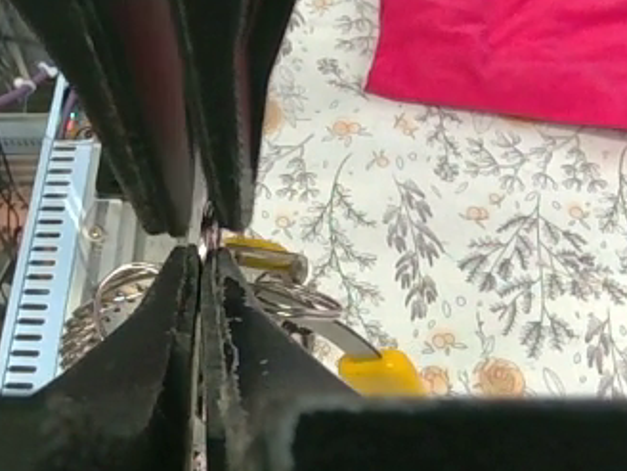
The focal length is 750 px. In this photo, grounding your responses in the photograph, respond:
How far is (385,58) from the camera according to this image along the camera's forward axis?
59.1 cm

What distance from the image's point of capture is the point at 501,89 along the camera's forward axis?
22.69 inches

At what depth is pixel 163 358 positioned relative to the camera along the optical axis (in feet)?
0.290

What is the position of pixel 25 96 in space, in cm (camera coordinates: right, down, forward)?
(-23.2, -11.1, 57.5)

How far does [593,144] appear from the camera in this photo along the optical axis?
0.574 metres

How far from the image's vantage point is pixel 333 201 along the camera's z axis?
21.19 inches

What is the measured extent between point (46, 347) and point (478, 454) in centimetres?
47.6

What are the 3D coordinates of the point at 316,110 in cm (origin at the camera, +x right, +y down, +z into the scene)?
(0.2, -9.7, 57.9)

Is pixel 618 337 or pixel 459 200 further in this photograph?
pixel 459 200

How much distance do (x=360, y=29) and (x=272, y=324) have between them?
1.819 feet

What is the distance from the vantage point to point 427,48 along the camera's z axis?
1.927 feet

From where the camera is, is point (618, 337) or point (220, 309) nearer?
point (220, 309)

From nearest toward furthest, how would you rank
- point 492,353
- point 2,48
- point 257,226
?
point 492,353
point 257,226
point 2,48

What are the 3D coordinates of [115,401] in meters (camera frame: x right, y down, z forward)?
(-0.020, 0.017, 0.074)

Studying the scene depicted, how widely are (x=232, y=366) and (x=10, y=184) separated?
49.8cm

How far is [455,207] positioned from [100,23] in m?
0.447

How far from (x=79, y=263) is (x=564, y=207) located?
337 millimetres

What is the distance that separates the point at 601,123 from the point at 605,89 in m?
0.028

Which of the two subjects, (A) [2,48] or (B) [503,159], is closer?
(B) [503,159]

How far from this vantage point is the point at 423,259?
1.702ft

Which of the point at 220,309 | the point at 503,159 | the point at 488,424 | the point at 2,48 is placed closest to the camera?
the point at 488,424

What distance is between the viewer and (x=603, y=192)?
553 mm

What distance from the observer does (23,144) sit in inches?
21.76
